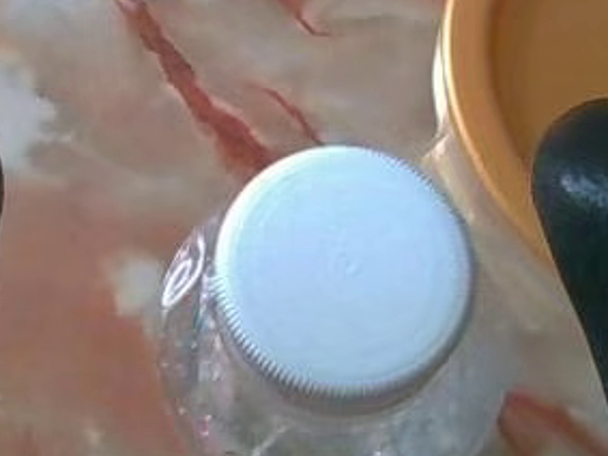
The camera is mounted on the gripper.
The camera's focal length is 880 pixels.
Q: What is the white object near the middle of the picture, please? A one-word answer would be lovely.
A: Cap
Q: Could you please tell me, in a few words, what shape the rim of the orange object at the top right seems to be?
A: Round, with a curved edge
Q: Depth to the point at [179, 211], please.
A: ~0.235m
Q: is the white cap at [342, 276] nearer to camera compared to the point at [125, 353]
Answer yes or no.
A: Yes
Q: So which is further, the point at [218, 5] or the point at [497, 132]?
A: The point at [218, 5]
Q: Depth to the point at [56, 218], please.
A: ~0.234m
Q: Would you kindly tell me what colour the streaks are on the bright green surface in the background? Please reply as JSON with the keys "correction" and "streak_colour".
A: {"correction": "The surface is not bright green; it has a pinkish and greyish marbled look.", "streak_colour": "red"}
